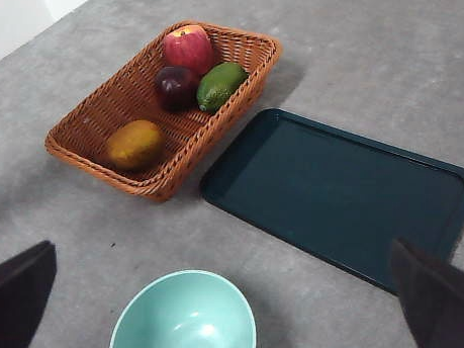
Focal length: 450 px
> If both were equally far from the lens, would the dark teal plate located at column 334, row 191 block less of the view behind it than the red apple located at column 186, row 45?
No.
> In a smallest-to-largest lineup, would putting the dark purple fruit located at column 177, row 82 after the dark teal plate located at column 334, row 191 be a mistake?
Yes.
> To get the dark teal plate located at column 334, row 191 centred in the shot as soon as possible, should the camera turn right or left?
Right.
